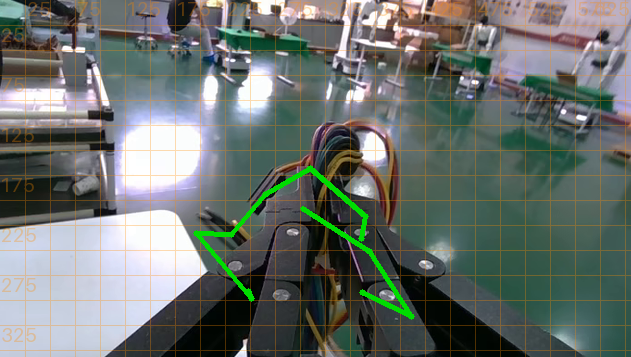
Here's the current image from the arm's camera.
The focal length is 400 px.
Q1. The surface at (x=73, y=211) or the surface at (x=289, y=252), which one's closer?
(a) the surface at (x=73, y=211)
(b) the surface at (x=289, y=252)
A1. (b) the surface at (x=289, y=252)

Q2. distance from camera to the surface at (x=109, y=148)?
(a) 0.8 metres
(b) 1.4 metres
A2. (b) 1.4 metres

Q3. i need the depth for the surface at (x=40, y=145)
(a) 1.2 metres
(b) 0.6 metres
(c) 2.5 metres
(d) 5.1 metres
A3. (a) 1.2 metres

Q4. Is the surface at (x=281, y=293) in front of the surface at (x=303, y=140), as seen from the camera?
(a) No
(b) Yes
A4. (b) Yes

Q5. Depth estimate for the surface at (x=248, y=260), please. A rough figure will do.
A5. 0.1 metres.

